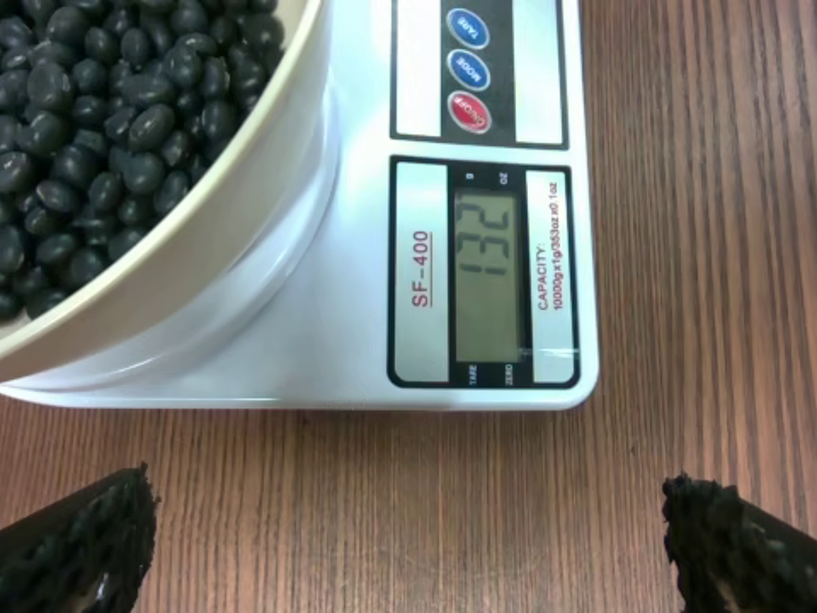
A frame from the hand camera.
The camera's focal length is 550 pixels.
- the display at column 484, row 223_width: 1.9 cm
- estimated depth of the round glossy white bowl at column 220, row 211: 8.1 cm
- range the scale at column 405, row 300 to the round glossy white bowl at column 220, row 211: 8.0 cm
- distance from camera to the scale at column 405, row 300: 15.6 cm
